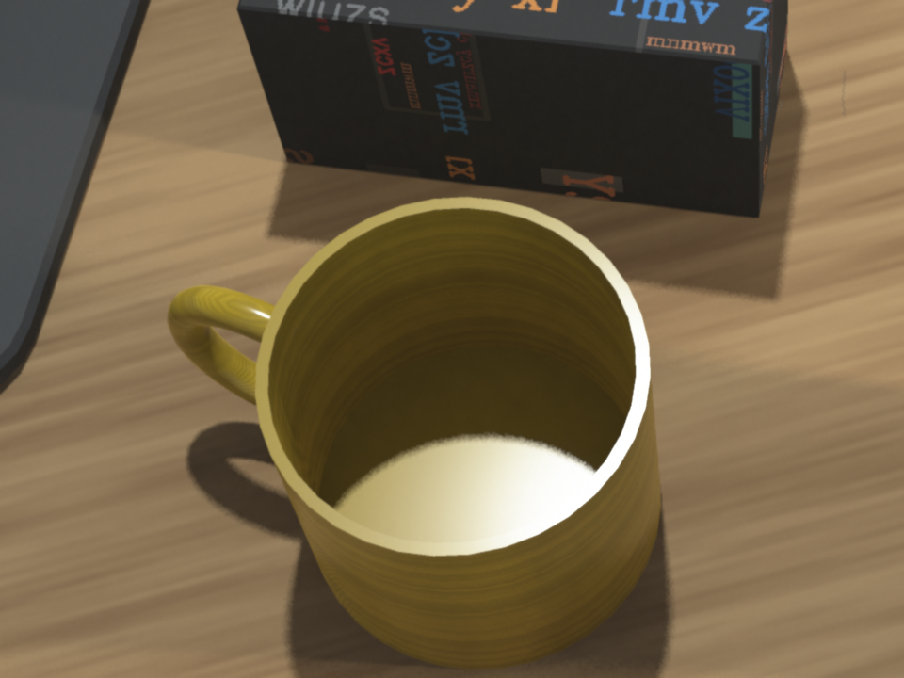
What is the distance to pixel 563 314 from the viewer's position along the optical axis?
62.0 centimetres

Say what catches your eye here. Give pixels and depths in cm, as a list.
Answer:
- mug [454, 425]: 64.3 cm

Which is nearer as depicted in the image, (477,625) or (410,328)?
(477,625)

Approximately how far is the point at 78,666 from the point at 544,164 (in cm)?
18.1

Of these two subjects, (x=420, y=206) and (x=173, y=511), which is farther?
(x=173, y=511)

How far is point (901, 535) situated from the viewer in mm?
620

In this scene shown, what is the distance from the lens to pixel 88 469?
65.4 cm

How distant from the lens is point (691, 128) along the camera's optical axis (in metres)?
0.629

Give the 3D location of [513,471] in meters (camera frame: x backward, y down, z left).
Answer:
(-0.635, 0.034, -0.016)

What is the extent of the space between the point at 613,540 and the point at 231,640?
0.109m

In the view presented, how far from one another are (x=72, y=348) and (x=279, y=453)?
0.420ft

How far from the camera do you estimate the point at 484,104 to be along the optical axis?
639 mm

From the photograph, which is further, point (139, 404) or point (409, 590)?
point (139, 404)

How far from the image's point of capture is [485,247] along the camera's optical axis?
0.602 m

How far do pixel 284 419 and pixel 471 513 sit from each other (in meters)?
0.066

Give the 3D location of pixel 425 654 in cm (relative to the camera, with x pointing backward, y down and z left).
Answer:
(-61.4, 7.9, 0.7)

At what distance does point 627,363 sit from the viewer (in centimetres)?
59.9

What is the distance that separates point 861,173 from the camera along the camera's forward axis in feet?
2.191
